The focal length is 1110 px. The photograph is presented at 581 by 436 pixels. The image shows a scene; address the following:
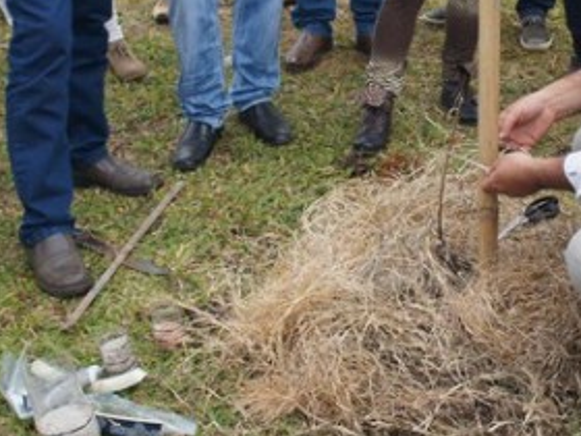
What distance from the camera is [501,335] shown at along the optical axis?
3009mm

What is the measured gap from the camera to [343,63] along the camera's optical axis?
16.9 feet

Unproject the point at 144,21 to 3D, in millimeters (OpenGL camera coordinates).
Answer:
(-742, 1012, -5856)

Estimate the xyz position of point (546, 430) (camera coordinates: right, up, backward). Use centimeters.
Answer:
(66, -55, -286)

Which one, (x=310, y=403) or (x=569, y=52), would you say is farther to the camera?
(x=569, y=52)

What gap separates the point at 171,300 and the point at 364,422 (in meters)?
0.86

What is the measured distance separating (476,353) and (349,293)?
1.38ft

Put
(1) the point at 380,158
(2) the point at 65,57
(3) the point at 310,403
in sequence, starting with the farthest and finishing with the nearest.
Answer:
(1) the point at 380,158
(2) the point at 65,57
(3) the point at 310,403

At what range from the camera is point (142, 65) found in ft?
17.1

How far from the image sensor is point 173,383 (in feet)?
10.6

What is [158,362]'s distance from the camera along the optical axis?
3.31m

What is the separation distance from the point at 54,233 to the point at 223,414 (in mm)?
960

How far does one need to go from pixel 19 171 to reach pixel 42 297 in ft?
1.33

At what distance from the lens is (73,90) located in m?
4.06

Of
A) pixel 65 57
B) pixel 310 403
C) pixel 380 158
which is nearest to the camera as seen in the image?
pixel 310 403

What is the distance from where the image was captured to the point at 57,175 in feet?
12.2

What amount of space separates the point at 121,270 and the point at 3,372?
23.9 inches

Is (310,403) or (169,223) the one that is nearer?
(310,403)

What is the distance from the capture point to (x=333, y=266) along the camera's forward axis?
11.0 feet

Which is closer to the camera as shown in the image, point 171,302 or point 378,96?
point 171,302

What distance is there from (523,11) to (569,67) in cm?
51

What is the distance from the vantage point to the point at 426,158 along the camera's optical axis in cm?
421

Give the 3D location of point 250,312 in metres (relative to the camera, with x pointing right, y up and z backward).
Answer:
(-0.11, -0.27, -3.31)
